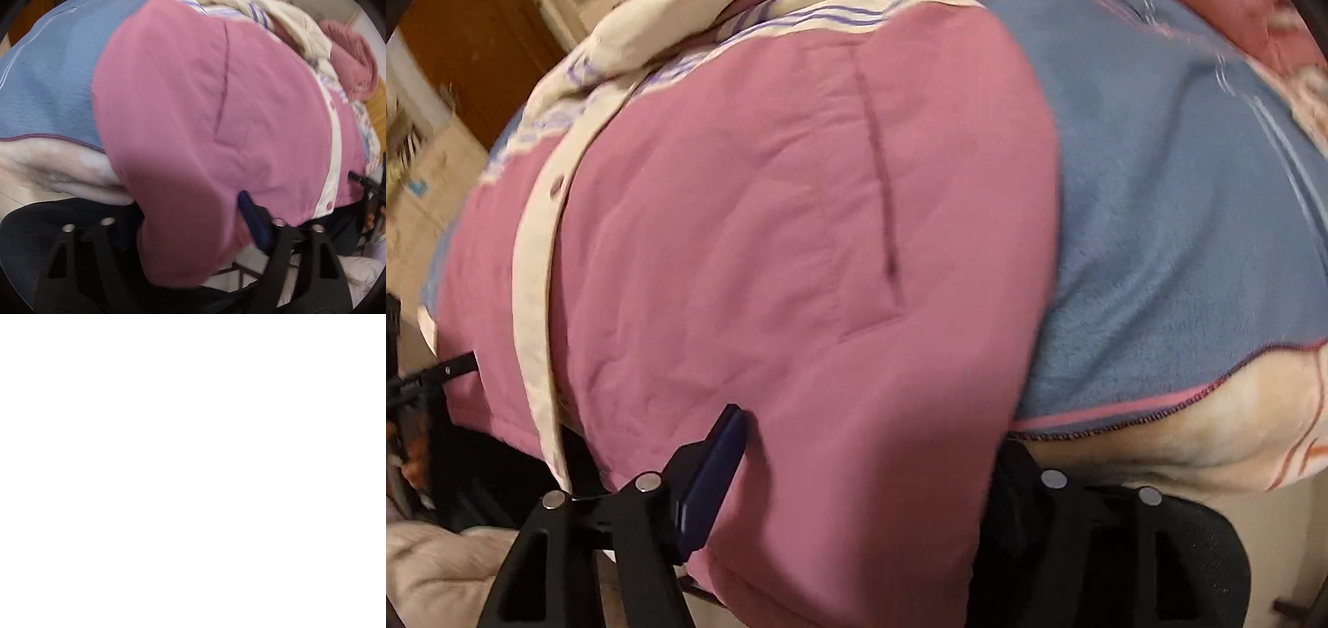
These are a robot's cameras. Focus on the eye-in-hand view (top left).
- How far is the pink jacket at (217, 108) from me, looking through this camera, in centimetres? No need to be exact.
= 10
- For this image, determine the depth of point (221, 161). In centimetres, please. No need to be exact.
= 10
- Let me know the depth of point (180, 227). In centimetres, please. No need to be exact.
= 9
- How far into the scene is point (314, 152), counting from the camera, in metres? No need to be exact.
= 0.13
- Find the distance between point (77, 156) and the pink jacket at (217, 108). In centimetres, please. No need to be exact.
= 10
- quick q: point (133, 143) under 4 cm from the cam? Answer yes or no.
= no
